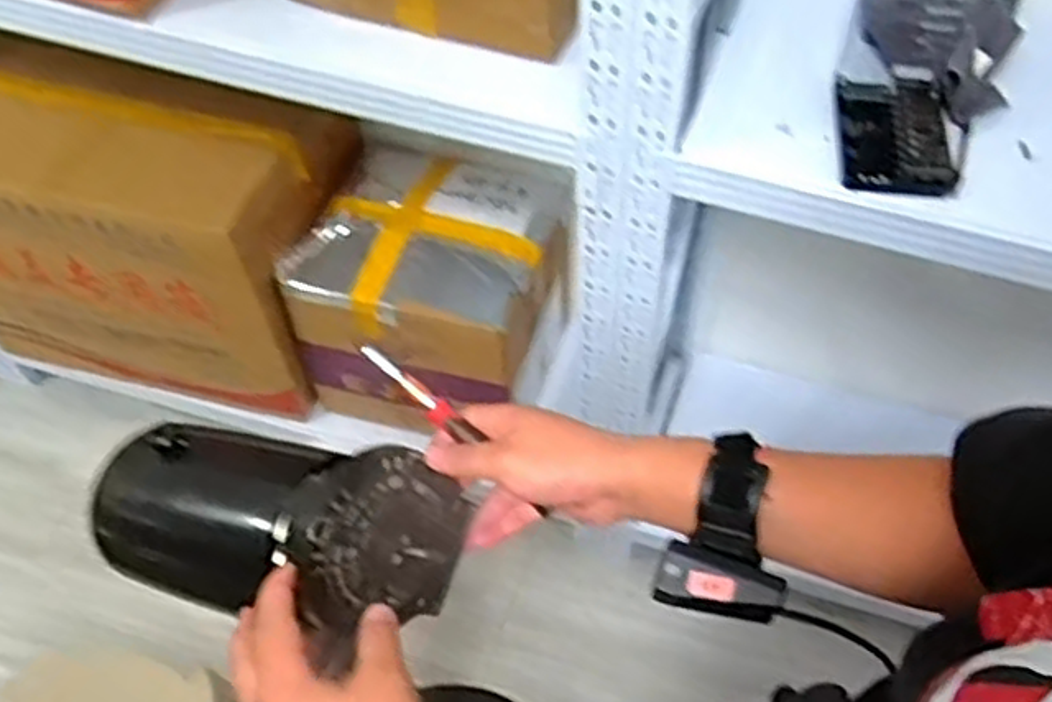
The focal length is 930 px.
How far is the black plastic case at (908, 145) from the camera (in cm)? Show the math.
Edges: (836, 139), (967, 139)
Real size ≈ 13.2 cm
Size in the image = 967 - 836 = 131 px
Depth = focal length * real size / size in the image = 930 * 13.2 / 131 = 93.7 cm
